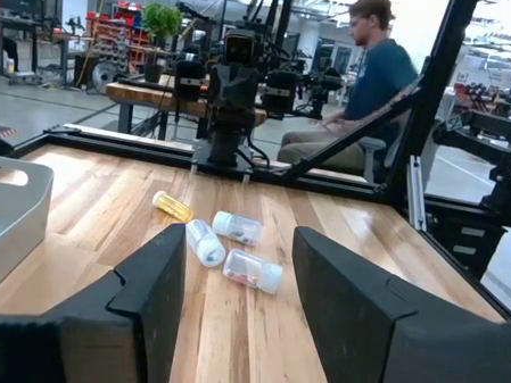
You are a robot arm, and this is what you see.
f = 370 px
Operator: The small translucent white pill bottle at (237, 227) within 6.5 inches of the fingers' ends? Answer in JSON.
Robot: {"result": false}
